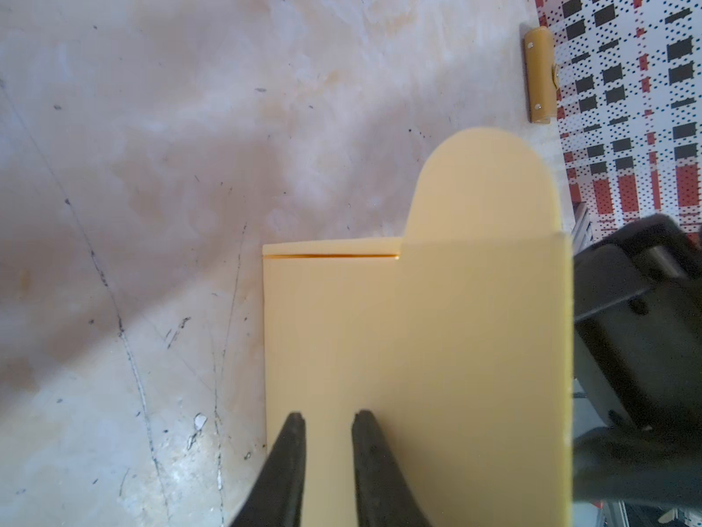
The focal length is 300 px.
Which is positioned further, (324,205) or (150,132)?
(324,205)

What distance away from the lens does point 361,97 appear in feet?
0.720

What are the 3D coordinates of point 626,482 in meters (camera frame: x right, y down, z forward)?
(0.095, 0.071, 0.111)

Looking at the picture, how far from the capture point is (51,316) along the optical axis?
0.359 ft

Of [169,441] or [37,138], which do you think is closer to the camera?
[37,138]

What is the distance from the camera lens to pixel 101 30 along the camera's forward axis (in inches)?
4.70

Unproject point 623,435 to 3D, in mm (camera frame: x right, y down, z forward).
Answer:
(117, 69, 139)

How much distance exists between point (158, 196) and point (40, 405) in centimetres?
9.0

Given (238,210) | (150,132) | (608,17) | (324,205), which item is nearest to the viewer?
(150,132)

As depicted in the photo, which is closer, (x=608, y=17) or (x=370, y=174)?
(x=370, y=174)

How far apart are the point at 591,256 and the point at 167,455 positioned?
20.5 cm

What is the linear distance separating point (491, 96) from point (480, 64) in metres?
0.035

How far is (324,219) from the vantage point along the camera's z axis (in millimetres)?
197

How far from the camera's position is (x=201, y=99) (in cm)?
14.6

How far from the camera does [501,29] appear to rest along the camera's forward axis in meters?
0.373

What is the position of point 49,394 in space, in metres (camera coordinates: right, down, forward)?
(-0.118, 0.048, 0.109)

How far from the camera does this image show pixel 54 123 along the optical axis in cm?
11.0

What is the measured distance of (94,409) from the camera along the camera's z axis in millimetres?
118

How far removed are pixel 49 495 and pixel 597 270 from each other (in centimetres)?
23.3

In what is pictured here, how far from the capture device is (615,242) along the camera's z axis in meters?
0.140

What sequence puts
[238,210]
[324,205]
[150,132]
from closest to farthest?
[150,132]
[238,210]
[324,205]

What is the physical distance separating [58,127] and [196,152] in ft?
0.170

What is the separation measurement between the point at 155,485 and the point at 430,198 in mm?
167
